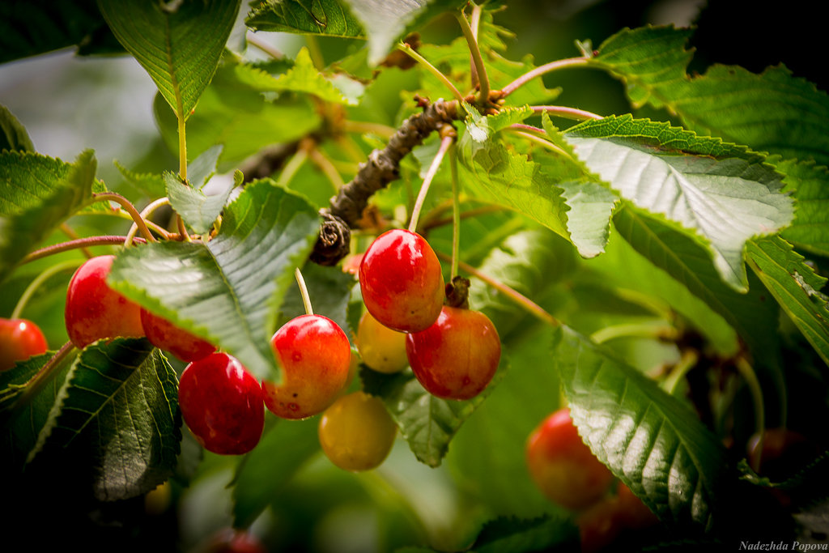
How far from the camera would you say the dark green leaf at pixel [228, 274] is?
Somewhere near 14.7 centimetres.
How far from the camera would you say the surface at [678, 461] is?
Somewhere near 19.8 centimetres.
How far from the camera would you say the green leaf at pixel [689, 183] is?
Somewhere near 16.1 centimetres.
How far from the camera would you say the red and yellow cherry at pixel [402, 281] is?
Somewhere near 15.8 centimetres.
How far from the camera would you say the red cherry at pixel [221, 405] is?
Somewhere near 16.1 centimetres.
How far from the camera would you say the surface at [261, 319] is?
Somewhere near 13.3 centimetres.
